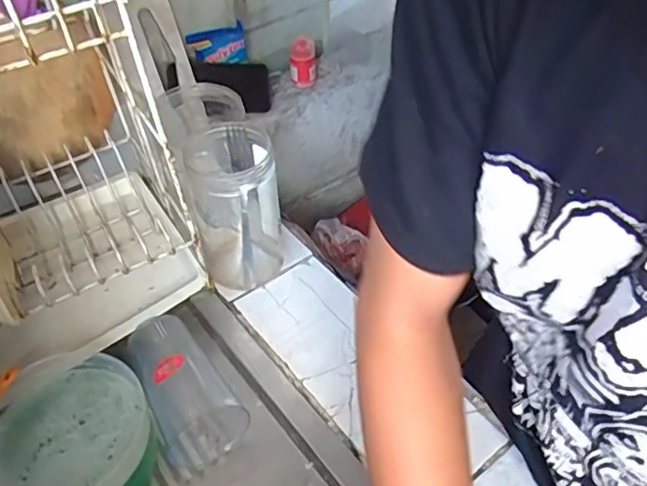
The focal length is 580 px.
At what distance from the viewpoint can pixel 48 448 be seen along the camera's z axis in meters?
0.501

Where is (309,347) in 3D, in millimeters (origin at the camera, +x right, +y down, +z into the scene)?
(-14, 109, 601)

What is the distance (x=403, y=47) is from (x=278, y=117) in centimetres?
68.1

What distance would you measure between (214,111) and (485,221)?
0.576 meters

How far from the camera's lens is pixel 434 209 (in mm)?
301

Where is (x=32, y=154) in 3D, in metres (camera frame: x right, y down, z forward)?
(-0.360, -0.109, 0.712)

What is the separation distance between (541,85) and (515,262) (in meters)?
0.096

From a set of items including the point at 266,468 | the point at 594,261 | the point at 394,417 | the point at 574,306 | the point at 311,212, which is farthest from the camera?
the point at 311,212

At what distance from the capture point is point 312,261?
69.0 centimetres

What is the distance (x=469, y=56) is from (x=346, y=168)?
0.872 metres

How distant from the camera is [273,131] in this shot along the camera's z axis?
0.951 meters

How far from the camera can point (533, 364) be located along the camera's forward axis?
371 mm

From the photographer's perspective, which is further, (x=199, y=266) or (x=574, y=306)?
(x=199, y=266)

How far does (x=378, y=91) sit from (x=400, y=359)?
2.509 feet

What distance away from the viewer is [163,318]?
22.65 inches

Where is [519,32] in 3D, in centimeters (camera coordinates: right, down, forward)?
(7.5, -8.1, 22.1)

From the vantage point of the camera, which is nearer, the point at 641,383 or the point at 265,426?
the point at 641,383

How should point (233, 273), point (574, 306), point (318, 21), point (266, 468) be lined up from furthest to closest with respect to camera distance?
point (318, 21) > point (233, 273) > point (266, 468) > point (574, 306)

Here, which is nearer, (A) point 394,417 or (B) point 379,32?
(A) point 394,417

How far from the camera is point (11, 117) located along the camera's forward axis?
67.9cm

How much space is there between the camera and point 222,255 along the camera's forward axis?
2.250ft

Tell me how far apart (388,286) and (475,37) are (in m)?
0.157

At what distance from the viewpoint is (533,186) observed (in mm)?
255
